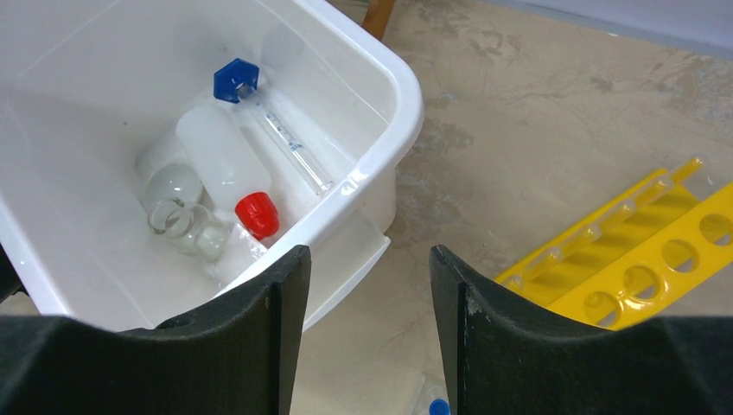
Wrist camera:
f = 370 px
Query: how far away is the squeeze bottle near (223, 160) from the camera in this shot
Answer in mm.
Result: Roughly 354 mm
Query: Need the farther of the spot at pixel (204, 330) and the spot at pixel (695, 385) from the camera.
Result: The spot at pixel (204, 330)
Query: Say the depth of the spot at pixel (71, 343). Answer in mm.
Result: Roughly 36 mm
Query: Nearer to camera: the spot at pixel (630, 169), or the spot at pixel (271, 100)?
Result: The spot at pixel (630, 169)
